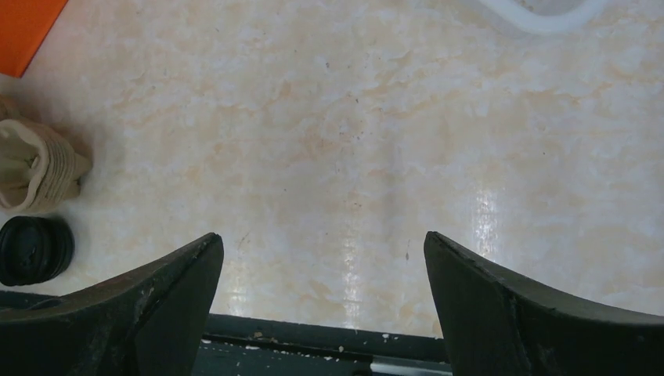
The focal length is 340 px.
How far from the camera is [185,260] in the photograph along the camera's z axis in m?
0.109

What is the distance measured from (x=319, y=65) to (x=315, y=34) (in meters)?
0.037

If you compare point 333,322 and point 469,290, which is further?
point 333,322

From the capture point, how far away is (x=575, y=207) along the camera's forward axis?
0.332 metres

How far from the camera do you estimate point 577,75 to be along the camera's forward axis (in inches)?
13.13

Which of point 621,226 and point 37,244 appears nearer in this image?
point 621,226

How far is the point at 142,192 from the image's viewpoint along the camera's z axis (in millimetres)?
453

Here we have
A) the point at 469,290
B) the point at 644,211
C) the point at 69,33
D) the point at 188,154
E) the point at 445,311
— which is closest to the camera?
the point at 469,290

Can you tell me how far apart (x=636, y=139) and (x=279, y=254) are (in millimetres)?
386

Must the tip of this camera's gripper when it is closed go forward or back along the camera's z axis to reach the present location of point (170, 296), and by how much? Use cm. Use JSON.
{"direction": "back", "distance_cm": 5.1}

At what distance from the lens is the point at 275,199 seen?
40.7cm

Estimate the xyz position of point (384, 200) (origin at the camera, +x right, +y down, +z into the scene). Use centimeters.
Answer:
(5.8, 1.2, 37.6)

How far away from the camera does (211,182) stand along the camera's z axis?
0.428 metres

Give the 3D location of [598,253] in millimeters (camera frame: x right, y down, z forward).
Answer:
(260, 61, 326)

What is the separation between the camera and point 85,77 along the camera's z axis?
0.480 meters

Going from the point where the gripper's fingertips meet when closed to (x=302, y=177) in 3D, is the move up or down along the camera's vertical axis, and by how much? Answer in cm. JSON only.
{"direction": "up", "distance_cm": 3.6}

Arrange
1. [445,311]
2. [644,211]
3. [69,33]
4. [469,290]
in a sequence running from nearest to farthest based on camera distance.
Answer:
[469,290] < [445,311] < [644,211] < [69,33]

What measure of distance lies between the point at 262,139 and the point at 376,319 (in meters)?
0.249

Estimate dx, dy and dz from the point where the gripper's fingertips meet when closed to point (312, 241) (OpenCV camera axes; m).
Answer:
(-0.020, 0.039, 0.246)

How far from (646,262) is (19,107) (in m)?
0.818

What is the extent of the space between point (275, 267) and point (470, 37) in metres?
0.337

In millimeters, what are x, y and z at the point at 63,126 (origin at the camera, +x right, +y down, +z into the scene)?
(-392, -93, 488)

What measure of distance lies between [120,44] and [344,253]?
42.2 cm

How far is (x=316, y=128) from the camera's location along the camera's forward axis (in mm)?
397

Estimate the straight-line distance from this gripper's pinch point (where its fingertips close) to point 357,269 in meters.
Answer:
0.245

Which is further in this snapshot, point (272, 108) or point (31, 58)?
point (31, 58)

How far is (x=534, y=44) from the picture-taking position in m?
0.343
